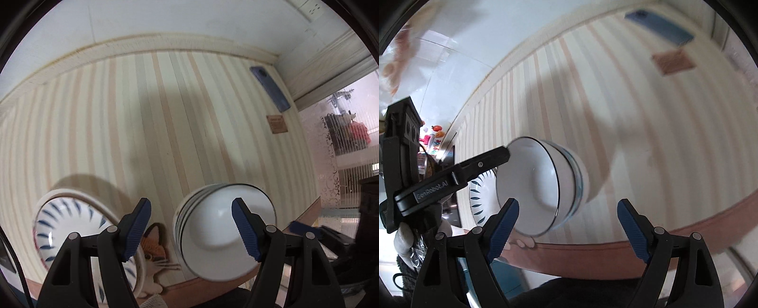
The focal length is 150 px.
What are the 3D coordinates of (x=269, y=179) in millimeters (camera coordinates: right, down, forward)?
(164, 39, 270)

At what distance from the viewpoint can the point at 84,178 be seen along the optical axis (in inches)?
7.15

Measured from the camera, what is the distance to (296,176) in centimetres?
30.0

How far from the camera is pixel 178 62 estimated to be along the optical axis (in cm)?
26.0

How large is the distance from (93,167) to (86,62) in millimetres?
237

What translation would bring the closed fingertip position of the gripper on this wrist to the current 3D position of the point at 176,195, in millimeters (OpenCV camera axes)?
(-22, 17, 86)

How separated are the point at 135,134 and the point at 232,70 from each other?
273mm

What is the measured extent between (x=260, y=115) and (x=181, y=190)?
23.8 cm

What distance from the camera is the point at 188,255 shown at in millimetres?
124

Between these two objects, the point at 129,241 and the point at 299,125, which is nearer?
the point at 129,241

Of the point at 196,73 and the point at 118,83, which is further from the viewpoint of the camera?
the point at 196,73

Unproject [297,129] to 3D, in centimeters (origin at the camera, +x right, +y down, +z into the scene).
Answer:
(30.9, -9.2, 33.2)

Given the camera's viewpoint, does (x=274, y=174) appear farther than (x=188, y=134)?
Yes

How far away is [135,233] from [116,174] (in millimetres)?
143

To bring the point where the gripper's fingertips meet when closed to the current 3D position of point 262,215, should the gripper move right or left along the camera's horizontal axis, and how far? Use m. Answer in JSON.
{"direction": "right", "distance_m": 0.083}

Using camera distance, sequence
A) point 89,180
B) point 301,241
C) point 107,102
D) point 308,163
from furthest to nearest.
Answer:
point 308,163
point 107,102
point 89,180
point 301,241

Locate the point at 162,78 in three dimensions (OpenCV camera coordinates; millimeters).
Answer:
(-55, -158, 244)

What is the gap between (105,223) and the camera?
0.15 meters

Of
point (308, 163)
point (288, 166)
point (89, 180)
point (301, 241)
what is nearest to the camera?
point (301, 241)

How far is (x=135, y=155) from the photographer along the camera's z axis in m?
0.21

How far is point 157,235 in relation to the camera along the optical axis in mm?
197

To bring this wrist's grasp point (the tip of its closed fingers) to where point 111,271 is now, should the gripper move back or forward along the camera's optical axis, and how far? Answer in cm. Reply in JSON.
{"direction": "back", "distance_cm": 8.8}

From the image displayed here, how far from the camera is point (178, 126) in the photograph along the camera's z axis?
0.24 metres

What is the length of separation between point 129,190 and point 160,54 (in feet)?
0.94

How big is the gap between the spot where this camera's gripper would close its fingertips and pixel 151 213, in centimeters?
10.2

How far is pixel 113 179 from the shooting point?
19.5 centimetres

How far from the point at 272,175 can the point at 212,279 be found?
23.9cm
